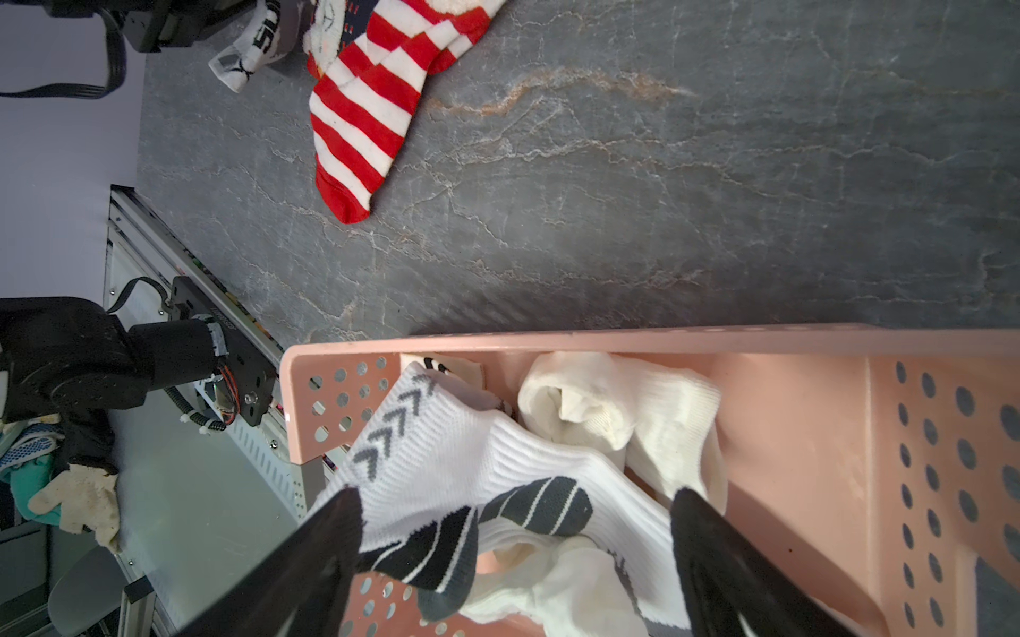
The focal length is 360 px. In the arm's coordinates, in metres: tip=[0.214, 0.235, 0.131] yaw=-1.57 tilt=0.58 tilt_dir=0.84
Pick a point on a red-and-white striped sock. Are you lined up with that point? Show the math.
Red-and-white striped sock: pixel (366, 96)
Going straight down, the gripper lands at: (580, 425)
Error right in the image ≈ -0.156 m
Error up in the image ≈ 0.168 m
Image right, in the arm's axes = (cos(yaw), sin(yaw)) = (cos(-1.57), sin(-1.57)) = (0.001, -1.000)
Image up, in the arm's axes = (-sin(yaw), cos(yaw)) = (1.000, 0.001)
Move = error right × image right + error up × image up = -0.156 × (0.001, -1.000) + 0.168 × (1.000, 0.001) = (0.168, 0.156) m
New position = tip + move = (0.214, 0.235) + (0.168, 0.156) = (0.382, 0.391) m
Length of the move = √(0.168² + 0.156²) = 0.229 m
Lined up (within 0.02 m)? 0.229 ≥ 0.02, so no
